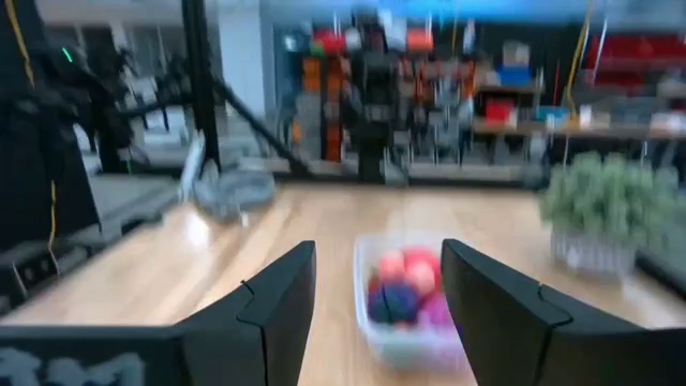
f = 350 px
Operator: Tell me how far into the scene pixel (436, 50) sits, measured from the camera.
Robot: Its depth is about 2131 mm.
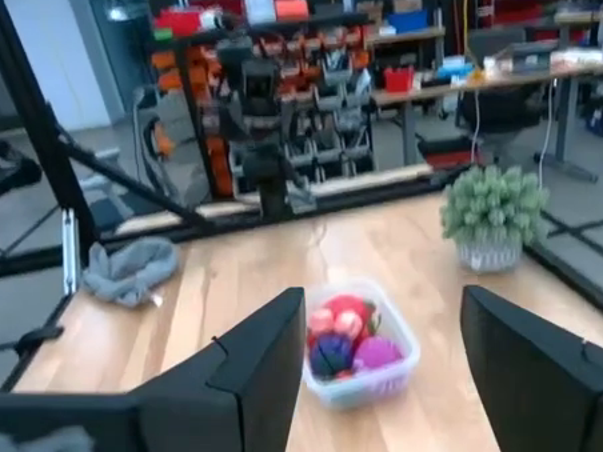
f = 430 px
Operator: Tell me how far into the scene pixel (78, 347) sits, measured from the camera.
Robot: Its depth is about 620 mm.
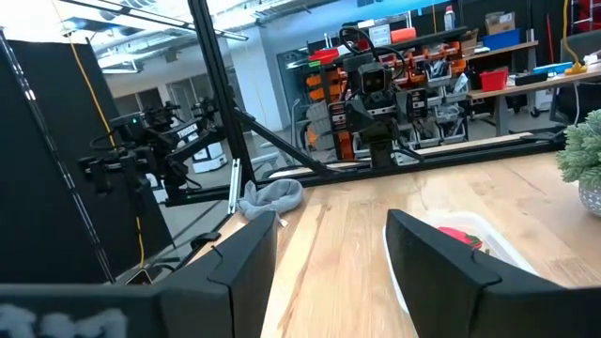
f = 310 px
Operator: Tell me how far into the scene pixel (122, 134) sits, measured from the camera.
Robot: Its depth is about 797 mm.
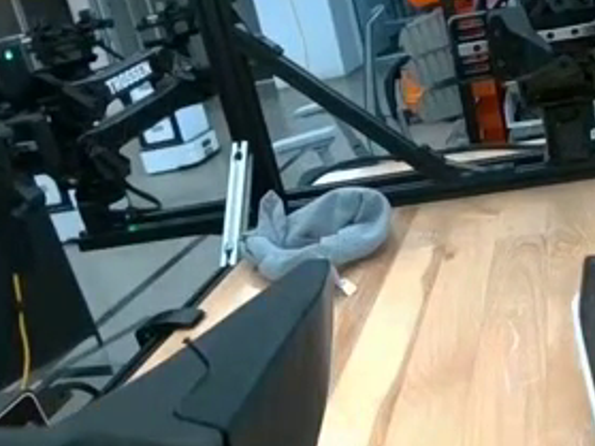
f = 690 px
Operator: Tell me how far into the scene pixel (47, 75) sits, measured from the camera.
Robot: Its depth is about 870 mm.
